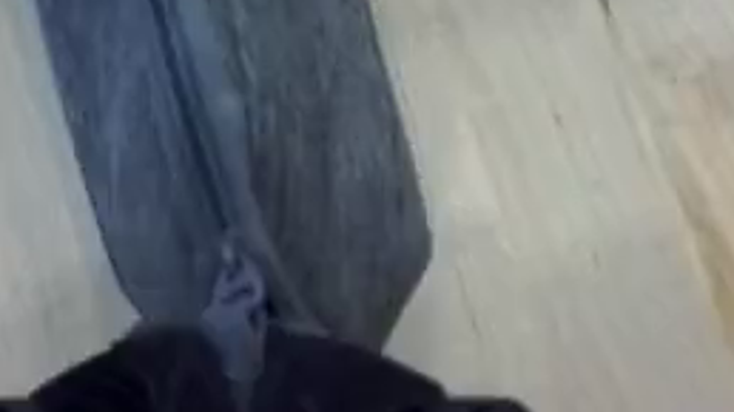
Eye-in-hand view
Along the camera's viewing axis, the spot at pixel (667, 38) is thirty centimetres out.
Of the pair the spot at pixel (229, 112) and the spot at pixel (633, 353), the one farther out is the spot at pixel (633, 353).
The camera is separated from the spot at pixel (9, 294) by twenty-eight centimetres.
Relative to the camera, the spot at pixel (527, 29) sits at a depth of thirty centimetres.
